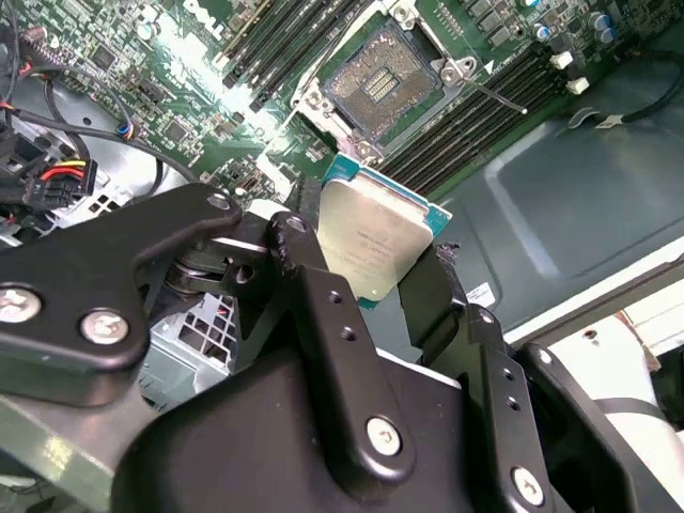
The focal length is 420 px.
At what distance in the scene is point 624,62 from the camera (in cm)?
25.4

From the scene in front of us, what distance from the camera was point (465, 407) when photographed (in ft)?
0.295

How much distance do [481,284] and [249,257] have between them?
0.515 ft

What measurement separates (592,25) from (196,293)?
0.881ft

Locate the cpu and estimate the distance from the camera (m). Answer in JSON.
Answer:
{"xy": [374, 229], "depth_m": 0.146}

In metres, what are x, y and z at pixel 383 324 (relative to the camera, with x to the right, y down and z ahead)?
(0.027, 0.044, 0.266)

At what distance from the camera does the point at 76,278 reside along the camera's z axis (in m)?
0.067

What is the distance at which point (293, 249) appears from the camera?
0.102 meters

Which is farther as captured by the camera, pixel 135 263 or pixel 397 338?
pixel 397 338

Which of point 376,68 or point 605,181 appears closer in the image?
point 605,181

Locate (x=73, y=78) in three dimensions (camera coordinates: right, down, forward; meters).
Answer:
(-0.170, -0.112, 0.266)

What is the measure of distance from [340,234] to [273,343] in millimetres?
60

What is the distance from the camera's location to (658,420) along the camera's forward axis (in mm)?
320

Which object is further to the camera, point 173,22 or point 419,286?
point 173,22

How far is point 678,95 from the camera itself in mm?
212

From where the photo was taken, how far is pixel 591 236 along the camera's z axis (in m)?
0.198

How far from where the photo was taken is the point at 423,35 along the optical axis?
247 millimetres

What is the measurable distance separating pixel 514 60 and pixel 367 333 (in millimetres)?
239
